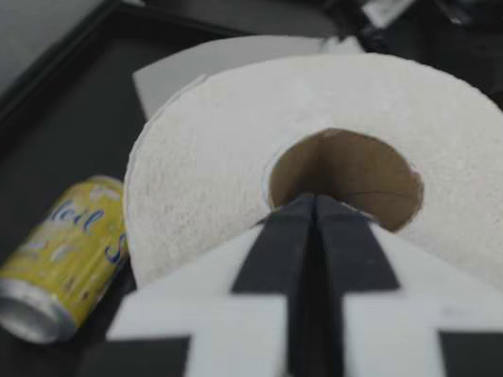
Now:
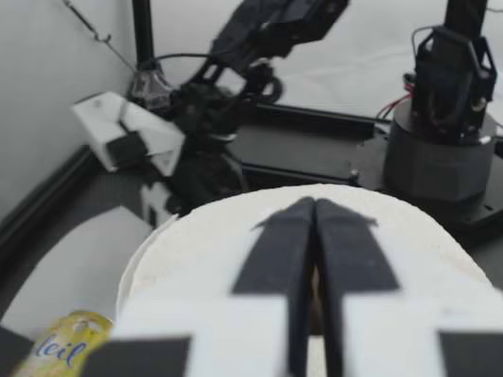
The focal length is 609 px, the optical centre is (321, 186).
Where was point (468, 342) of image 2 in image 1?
on the gripper
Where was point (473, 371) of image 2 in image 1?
on the gripper
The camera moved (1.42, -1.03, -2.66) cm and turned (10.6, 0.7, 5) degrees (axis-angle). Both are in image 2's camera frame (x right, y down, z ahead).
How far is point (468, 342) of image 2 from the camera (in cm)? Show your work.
Same point in image 1: it moves with the camera, so can't triangulate
Depth by eye ≈ 6.3 cm
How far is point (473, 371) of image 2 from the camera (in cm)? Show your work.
Same point in image 1: it moves with the camera, so can't triangulate
Depth by eye ≈ 5.9 cm
